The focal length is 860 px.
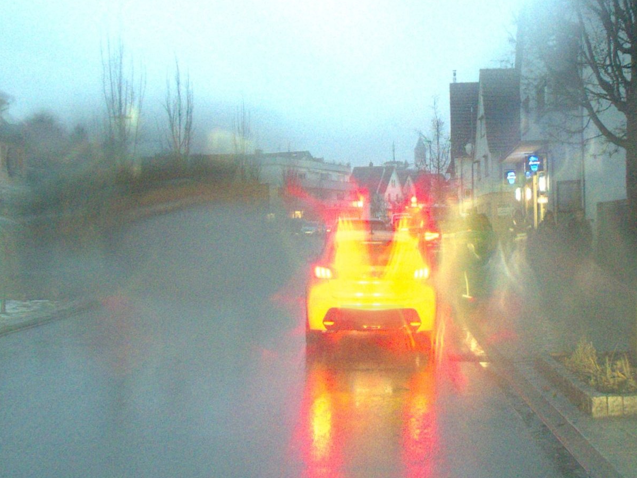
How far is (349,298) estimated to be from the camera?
10495 millimetres

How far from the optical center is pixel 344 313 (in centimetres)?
1045

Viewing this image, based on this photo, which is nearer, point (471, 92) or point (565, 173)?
point (565, 173)

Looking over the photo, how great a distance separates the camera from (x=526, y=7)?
8339 millimetres

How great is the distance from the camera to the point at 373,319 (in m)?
10.4

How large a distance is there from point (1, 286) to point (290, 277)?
7.83 metres

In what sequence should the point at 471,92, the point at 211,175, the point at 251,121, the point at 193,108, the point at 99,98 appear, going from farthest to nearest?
the point at 211,175
the point at 471,92
the point at 251,121
the point at 193,108
the point at 99,98

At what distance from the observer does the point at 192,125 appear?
96.8 feet

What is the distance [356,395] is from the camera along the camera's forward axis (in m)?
10.4

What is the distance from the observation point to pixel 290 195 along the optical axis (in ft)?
252

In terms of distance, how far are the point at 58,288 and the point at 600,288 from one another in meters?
10.9

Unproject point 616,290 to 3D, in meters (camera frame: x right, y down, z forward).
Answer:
(5.97, 0.98, 16.85)

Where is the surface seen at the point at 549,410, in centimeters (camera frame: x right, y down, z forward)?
(193, 137, 709)

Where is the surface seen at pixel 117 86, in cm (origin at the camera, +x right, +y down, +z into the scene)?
(-531, -385, 2325)

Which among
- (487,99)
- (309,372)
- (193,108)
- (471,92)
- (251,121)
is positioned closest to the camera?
(309,372)

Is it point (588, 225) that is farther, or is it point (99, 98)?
point (99, 98)

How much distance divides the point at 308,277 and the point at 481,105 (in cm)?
4400

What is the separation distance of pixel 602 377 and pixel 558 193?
20.8m

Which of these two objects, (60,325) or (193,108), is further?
(193,108)

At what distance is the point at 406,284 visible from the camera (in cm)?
1049

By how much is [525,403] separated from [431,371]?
2966 mm

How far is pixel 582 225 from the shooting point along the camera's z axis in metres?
18.4

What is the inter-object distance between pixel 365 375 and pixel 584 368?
3130mm
